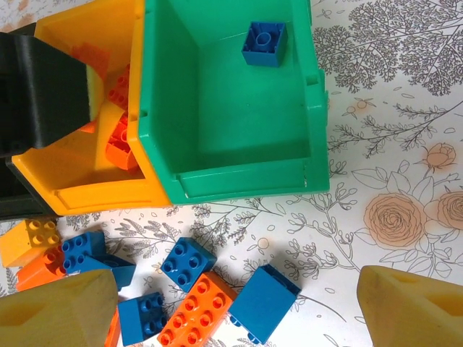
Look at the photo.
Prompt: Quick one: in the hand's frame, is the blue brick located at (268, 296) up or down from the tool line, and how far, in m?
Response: It's 0.081 m down.

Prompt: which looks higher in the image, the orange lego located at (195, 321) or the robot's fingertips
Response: In the image, the robot's fingertips appear higher than the orange lego located at (195, 321).

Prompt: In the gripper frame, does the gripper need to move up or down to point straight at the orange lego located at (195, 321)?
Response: You'd move down.

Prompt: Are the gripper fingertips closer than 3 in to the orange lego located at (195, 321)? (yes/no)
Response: No

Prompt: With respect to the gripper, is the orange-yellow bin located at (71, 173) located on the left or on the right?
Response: Confirmed: left.

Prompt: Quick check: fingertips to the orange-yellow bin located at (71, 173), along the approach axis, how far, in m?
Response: Roughly 0.174 m.

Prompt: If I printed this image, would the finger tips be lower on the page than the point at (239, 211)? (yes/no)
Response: Yes.

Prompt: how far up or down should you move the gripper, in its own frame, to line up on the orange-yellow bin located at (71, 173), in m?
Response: It's 0.041 m down.

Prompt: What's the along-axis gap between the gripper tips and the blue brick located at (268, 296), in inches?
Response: 2.5 in ahead.

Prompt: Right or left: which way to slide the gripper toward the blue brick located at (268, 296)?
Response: Right.

